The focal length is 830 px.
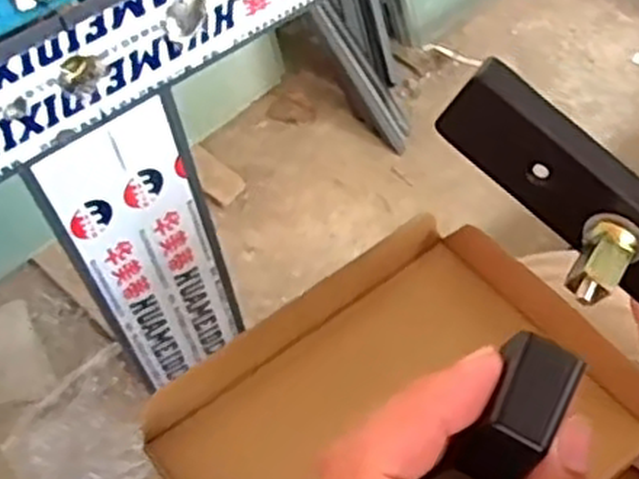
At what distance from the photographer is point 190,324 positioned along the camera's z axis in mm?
526

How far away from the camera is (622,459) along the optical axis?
373 mm

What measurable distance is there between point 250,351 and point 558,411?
19.9 centimetres

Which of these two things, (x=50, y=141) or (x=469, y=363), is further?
(x=50, y=141)

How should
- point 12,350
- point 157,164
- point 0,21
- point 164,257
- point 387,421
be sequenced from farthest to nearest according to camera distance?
1. point 12,350
2. point 164,257
3. point 157,164
4. point 0,21
5. point 387,421

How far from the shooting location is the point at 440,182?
3.723 ft

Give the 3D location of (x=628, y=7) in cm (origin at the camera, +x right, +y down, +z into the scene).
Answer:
(48.2, -36.2, 128.1)

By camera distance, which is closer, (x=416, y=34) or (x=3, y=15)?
(x=3, y=15)

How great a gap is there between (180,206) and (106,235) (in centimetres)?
4.2

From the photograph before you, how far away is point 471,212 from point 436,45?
29.5 cm

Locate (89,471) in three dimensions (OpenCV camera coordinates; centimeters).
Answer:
(-25.2, 25.4, 91.8)

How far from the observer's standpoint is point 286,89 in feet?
4.05

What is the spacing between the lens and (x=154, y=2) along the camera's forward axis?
0.35m

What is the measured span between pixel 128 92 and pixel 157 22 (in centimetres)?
3.5

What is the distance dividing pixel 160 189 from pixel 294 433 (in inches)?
5.57

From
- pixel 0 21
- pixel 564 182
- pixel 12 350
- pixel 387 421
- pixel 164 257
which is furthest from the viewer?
pixel 12 350

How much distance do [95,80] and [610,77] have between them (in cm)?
101.8

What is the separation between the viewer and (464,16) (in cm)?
128.4

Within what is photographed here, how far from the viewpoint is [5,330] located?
1.05m

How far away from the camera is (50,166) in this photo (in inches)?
14.70

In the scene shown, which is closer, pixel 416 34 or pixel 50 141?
pixel 50 141

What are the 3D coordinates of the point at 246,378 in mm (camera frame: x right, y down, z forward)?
(-34, 64, 386)

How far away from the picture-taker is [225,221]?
1108mm
